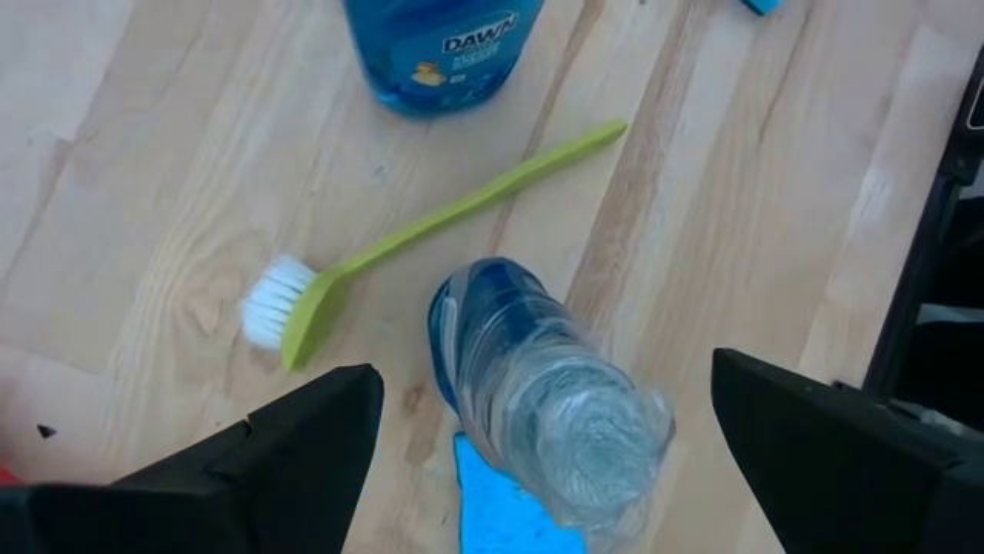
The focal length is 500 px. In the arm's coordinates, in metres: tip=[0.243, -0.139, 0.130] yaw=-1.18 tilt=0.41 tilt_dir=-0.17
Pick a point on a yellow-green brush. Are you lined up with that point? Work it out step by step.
Yellow-green brush: pixel (415, 233)
Where the gripper would land: (541, 369)
Error right in the image ≈ -0.020 m
Error up in the image ≈ 0.042 m
Image right, in the arm's axes = (cos(yaw), sin(yaw)) = (cos(-1.18), sin(-1.18)) = (0.381, -0.925)
Image up, in the arm's axes = (-sin(yaw), cos(yaw)) = (0.925, 0.381)
Move = error right × image right + error up × image up = -0.020 × (0.381, -0.925) + 0.042 × (0.925, 0.381) = (0.031, 0.035) m
New position = tip + move = (0.243, -0.139) + (0.031, 0.035) = (0.274, -0.104) m
Length of the move = √(0.031² + 0.035²) = 0.047 m
Lined up (within 0.02 m)? 0.047 ≥ 0.02, so no
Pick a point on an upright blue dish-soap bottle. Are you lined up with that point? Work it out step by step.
Upright blue dish-soap bottle: pixel (443, 53)
Where the gripper would land: (541, 369)
Error right in the image ≈ -0.012 m
Error up in the image ≈ 0.102 m
Image right, in the arm's axes = (cos(yaw), sin(yaw)) = (cos(-1.18), sin(-1.18)) = (0.381, -0.925)
Image up, in the arm's axes = (-sin(yaw), cos(yaw)) = (0.925, 0.381)
Move = error right × image right + error up × image up = -0.012 × (0.381, -0.925) + 0.102 × (0.925, 0.381) = (0.090, 0.050) m
New position = tip + move = (0.243, -0.139) + (0.090, 0.050) = (0.333, -0.089) m
Length of the move = √(0.090² + 0.050²) = 0.103 m
Lined up (within 0.02 m)? 0.103 ≥ 0.02, so no
